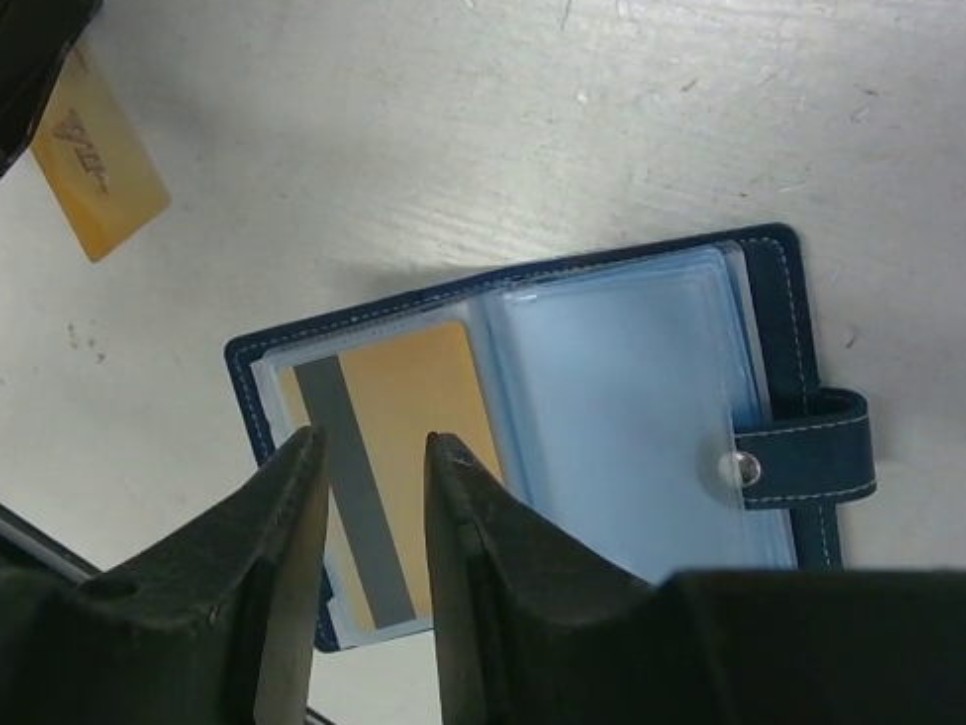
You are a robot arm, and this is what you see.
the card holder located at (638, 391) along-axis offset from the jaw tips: 3.7 cm
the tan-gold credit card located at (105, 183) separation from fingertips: 19.2 cm
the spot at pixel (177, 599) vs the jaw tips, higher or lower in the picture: Lower
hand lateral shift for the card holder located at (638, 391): Right: 6.6 cm
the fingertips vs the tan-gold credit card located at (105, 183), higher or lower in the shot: Lower
